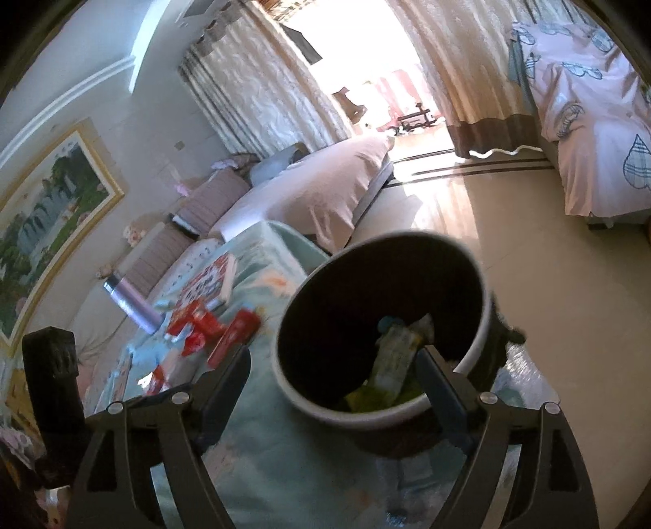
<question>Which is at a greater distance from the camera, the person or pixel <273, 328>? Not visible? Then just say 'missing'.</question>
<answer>missing</answer>
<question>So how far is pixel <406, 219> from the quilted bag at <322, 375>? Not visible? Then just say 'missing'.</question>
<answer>missing</answer>
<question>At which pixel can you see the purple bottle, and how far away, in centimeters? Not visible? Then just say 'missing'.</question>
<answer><130, 301>, 46.9 centimetres</answer>
